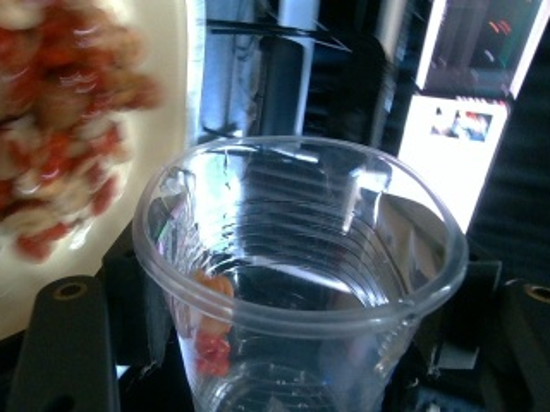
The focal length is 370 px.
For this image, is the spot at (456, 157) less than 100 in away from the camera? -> Yes
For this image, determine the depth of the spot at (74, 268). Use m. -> About 0.142 m
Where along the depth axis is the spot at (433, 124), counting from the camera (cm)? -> About 186.1 cm
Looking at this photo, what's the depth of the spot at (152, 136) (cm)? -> About 16.3 cm
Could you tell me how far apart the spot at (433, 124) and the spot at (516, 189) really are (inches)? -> About 27.6 in
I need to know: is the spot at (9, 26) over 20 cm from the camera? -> No
